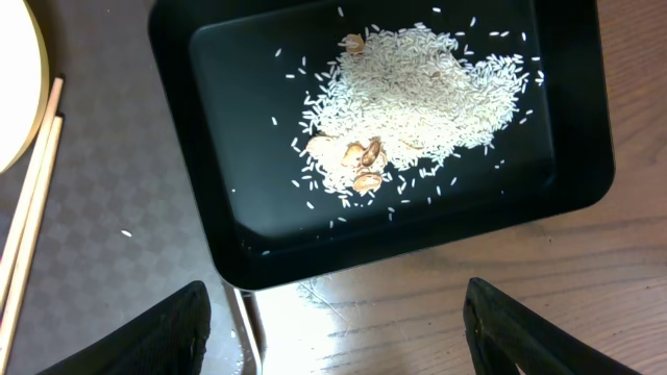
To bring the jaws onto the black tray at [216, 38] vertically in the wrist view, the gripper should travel 2.7 inches up.
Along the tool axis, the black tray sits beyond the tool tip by 7.1 inches.
